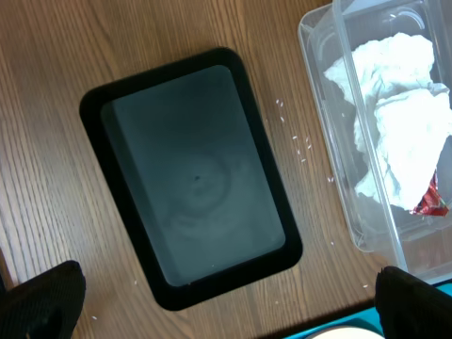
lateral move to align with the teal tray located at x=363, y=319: Right by 187 mm
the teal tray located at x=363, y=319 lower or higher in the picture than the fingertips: Lower
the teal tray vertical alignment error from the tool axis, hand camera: Down by 305 mm
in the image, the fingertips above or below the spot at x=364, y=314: Above
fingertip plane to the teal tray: 222 mm
